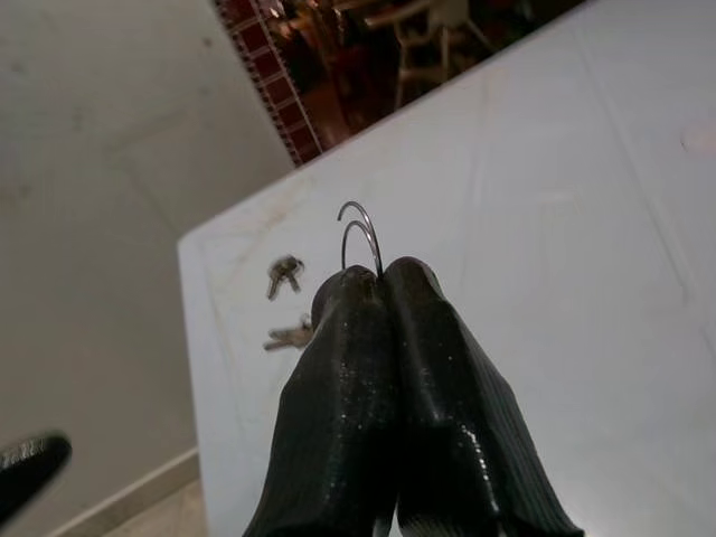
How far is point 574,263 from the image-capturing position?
257 mm

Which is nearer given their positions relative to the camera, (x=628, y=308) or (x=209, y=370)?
(x=628, y=308)

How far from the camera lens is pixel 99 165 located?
0.871 metres

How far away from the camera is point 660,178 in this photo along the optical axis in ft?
0.942

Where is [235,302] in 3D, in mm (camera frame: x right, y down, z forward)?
(-103, 32, 380)

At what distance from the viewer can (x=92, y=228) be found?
0.903 meters

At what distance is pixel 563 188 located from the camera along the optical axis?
0.321m

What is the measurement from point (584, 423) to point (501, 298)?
0.293 ft

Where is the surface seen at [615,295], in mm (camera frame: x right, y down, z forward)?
(129, 15, 227)

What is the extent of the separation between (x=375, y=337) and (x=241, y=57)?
917 millimetres

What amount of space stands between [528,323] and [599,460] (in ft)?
0.260

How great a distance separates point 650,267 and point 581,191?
9.3 cm

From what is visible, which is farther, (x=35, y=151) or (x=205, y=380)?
(x=35, y=151)

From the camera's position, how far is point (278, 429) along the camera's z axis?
6.2 cm

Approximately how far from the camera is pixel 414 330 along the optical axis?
7.0cm

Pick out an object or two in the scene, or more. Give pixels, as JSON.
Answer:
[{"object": "thin silver key ring", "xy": [360, 234]}]

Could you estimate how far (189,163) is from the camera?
35.63 inches

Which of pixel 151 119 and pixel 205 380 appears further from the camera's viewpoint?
pixel 151 119
